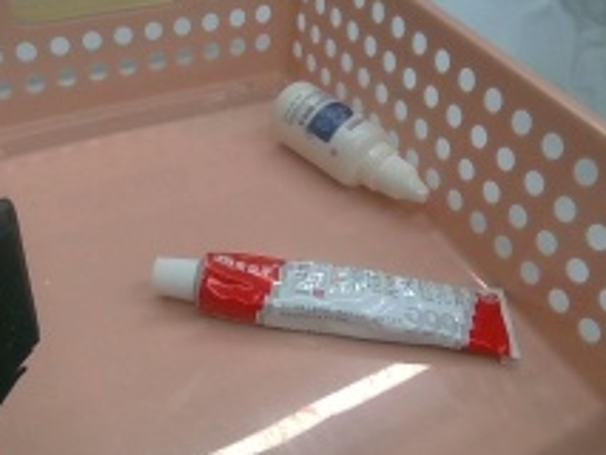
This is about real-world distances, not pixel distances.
The segment joining the spot at (507,7) and the spot at (536,422) has a length of 0.344m.
The depth of the spot at (530,86) is 0.212m.
Looking through the camera, the spot at (376,413) is about 0.203m away.
The spot at (180,15) and the spot at (530,86) are 0.176m apart.
